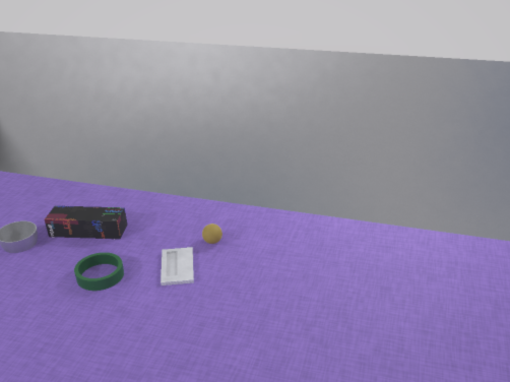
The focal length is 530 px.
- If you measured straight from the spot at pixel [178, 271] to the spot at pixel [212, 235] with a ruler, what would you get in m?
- around 0.114 m
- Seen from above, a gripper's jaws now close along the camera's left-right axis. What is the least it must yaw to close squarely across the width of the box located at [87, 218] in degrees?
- around 85°
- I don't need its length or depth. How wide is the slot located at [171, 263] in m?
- around 0.021 m
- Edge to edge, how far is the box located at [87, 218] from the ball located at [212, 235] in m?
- around 0.179 m
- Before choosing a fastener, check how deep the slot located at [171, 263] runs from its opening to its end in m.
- around 0.005 m
